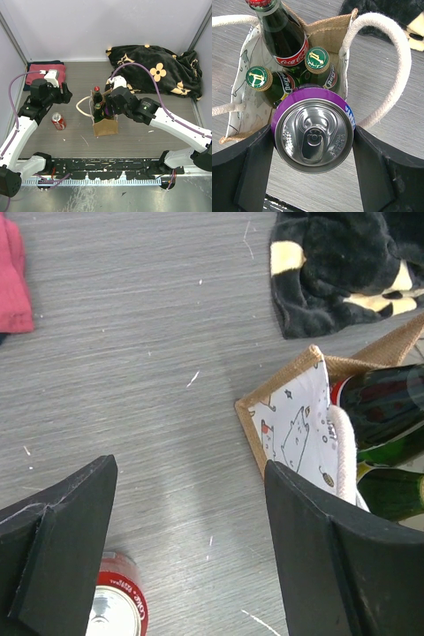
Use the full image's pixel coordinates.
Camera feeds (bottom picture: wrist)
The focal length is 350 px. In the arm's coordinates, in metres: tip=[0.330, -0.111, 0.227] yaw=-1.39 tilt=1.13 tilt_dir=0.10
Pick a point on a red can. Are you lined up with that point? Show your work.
Red can: at (116, 609)
Spot straight below the gripper: (153, 491)
Offset right in the image ≈ -0.029 m
Offset up in the image ≈ -0.083 m
Image right, in the arm's axes = (cos(yaw), sin(yaw)) = (cos(-1.39), sin(-1.39)) = (0.180, -0.984)
Image up, in the arm's axes = (-sin(yaw), cos(yaw)) = (0.984, 0.180)
Move = offset right · image right + offset up · image up = -0.029 · (0.180, -0.984) + (-0.083) · (0.984, 0.180) = (-0.087, 0.014) m
Target = tip + move = (0.330, -0.111) + (-0.087, 0.014) = (0.243, -0.097) m
Length of the move = √((-0.087)² + 0.014²) = 0.088 m
Lined up (within 0.02 m)? 0.088 ≥ 0.02, so no
